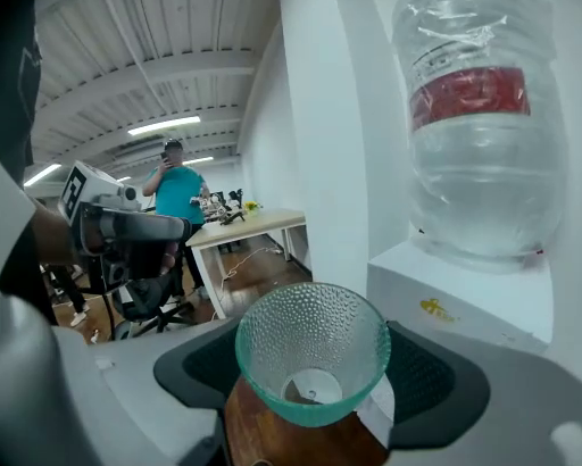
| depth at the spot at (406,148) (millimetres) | 559 |
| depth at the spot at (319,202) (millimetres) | 833 |
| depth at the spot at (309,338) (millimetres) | 95 |
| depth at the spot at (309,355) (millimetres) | 95 |
